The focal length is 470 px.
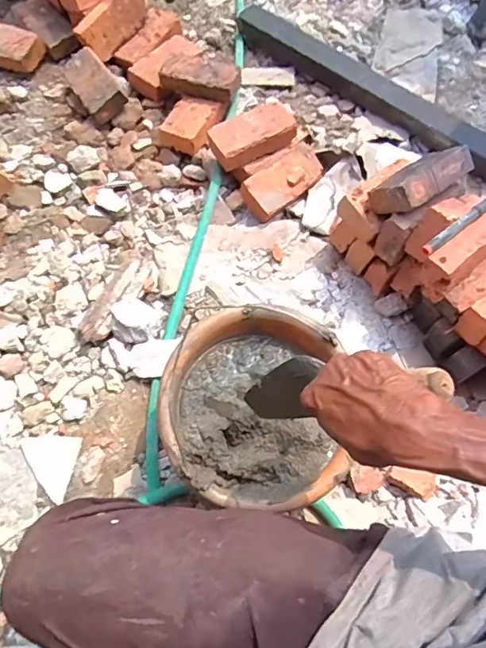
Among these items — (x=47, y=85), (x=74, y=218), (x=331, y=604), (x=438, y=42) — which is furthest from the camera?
(x=438, y=42)

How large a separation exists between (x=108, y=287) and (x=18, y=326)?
6.34 inches

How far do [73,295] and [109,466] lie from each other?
30.4cm

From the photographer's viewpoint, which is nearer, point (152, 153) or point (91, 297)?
point (91, 297)

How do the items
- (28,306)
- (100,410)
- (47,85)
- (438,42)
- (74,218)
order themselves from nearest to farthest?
(100,410) → (28,306) → (74,218) → (47,85) → (438,42)

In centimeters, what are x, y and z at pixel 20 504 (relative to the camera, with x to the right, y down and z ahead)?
(-31.2, 25.3, 66.4)

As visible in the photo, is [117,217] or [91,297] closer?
[91,297]

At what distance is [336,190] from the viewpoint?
0.900m

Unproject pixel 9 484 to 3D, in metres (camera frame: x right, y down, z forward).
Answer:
(-0.333, 0.228, 0.676)

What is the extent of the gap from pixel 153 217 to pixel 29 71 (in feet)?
1.602

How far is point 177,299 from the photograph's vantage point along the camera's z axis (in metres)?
0.807

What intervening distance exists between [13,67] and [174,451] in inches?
38.01

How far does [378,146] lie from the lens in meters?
0.994

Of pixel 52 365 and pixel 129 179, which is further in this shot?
pixel 129 179

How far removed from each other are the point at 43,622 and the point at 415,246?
640 millimetres

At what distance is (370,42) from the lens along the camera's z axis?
1.185 meters

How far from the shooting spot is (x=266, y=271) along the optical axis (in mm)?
840

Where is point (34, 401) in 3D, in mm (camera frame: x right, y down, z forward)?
(-326, 121, 740)

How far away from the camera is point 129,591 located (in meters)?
0.385

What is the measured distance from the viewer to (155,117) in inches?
40.00

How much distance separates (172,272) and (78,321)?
0.179 meters

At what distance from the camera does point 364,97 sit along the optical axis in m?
1.039

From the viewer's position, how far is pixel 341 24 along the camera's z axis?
121.8cm
